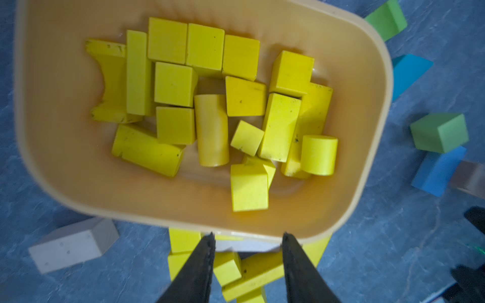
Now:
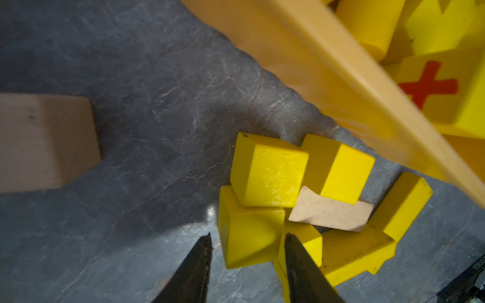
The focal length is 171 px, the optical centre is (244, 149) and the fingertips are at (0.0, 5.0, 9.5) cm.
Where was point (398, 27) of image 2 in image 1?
[228, 143]
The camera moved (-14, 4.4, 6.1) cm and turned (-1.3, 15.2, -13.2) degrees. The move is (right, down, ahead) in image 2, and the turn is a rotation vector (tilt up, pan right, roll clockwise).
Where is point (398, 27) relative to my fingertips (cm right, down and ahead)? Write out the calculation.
Match in image 1: (228, 143)
Lens distortion: small
Corrected for the turn = (228, 143) rotated by (1.3, -15.2, 13.2) degrees = (183, 129)
Parallax in x = 183 - 398 = -215 px
Pixels from centre = 183 - 244 = -61 px
Depth = (focal length * move right - pixels from centre * move ahead) / parallax = (171 * (-14) - (-61) * 6.1) / (-215) = (-2394 - (-372.1)) / (-215) = -2021.9 / (-215) = 9.4 cm
Right of the camera ~ 8.5 cm
Down from the camera ~ -6.3 cm
From the fingertips = (right, down, depth) - fingertips = (8.5, -6.3, 9.4) - (0.0, 5.0, 9.5) = (8.5, -11.3, -0.1) cm
Between the fingers? no
